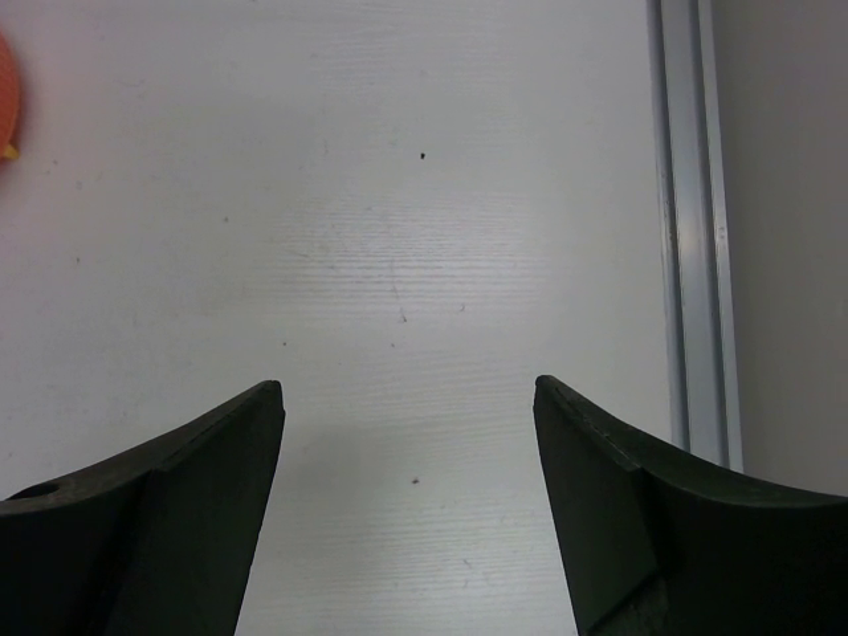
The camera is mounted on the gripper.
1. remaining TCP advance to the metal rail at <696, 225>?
Approx. 21 cm.
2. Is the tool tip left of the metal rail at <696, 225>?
yes
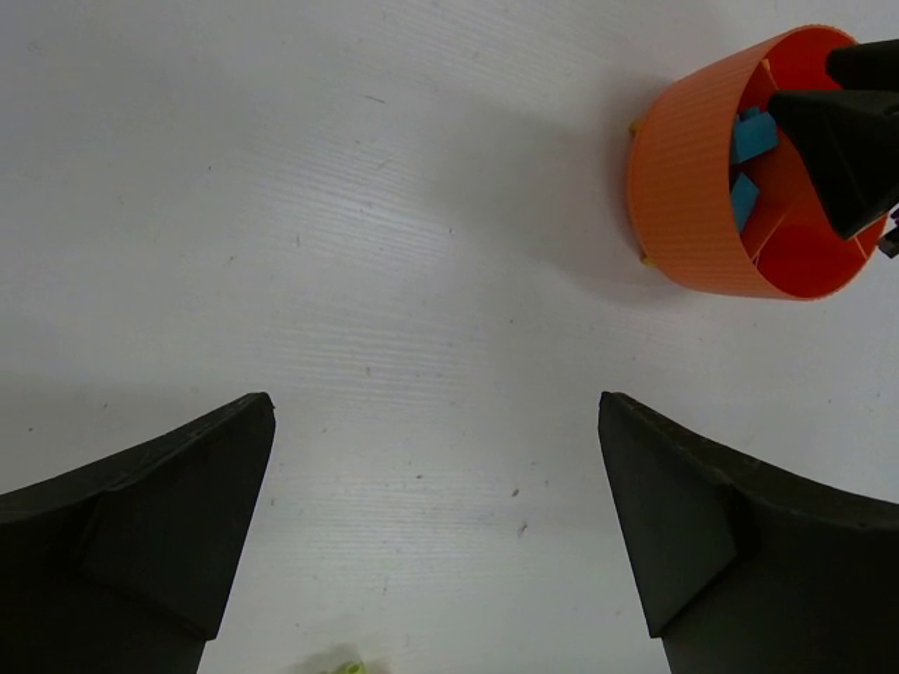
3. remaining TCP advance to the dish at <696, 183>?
Approx. 19 cm.
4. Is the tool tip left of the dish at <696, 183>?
yes
